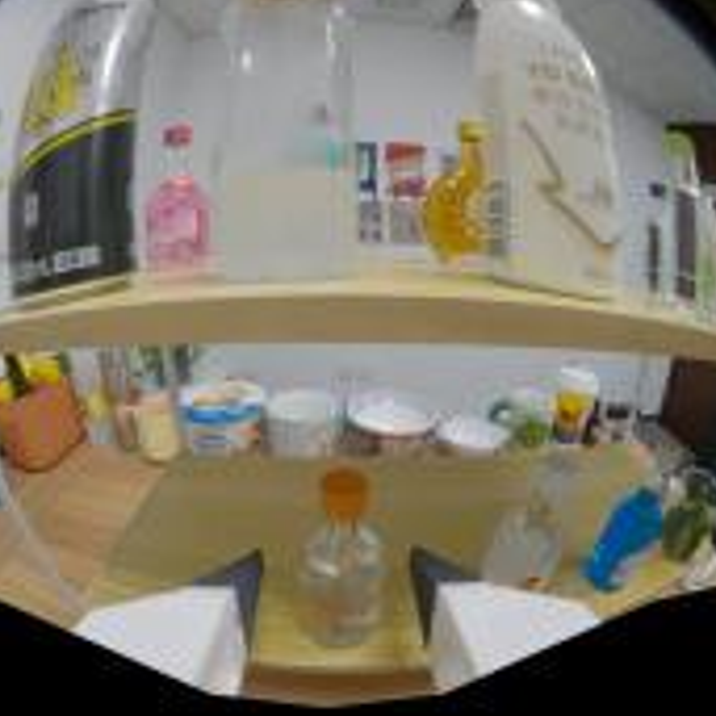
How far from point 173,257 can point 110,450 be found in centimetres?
55.7

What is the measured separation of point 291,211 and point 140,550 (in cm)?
22.8

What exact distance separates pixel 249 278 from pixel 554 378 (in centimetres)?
236.5

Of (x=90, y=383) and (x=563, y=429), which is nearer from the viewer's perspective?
(x=90, y=383)

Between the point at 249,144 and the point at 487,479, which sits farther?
the point at 487,479

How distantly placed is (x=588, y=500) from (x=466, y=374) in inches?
72.93

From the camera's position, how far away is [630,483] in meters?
0.26

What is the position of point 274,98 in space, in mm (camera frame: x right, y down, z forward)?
(-21, -72, 80)

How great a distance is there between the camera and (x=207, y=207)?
0.667ft

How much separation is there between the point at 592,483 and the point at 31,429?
0.77 meters

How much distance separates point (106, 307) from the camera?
0.07 meters

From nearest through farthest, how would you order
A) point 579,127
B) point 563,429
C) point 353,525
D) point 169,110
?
point 579,127 < point 353,525 < point 563,429 < point 169,110

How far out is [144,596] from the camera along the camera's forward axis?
0.15 m

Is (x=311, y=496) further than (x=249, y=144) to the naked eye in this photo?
Yes

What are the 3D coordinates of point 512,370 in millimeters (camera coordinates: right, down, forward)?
(927, 65, 2051)

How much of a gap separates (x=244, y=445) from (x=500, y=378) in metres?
1.84

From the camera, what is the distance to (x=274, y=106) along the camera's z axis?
0.08m

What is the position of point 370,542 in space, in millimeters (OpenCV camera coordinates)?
(6, 76, 137)

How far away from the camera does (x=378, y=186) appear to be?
173.7cm

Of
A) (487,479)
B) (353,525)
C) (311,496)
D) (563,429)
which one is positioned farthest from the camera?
(563,429)

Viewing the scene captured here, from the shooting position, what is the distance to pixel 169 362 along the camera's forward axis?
0.28 metres

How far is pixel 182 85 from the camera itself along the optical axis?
4.812 feet

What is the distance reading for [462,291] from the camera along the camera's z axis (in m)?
0.09
